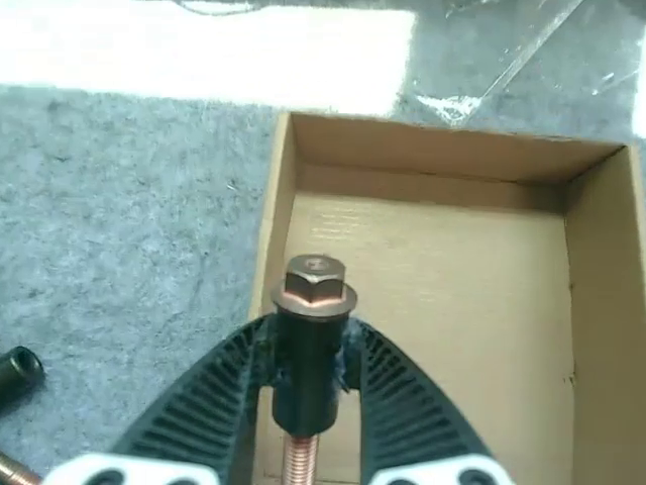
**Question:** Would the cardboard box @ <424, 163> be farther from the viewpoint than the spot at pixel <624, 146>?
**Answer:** yep

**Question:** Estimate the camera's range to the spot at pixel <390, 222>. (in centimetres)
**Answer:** The spot at pixel <390, 222> sits about 22.9 cm away.

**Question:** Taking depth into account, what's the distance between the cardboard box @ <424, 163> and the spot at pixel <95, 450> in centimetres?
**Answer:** It comes to 19.8 cm.

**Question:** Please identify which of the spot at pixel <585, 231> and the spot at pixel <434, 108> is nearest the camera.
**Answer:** The nearer one is the spot at pixel <585, 231>.

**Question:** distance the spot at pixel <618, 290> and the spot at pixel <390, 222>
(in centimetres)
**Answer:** That's roughly 10.2 cm.

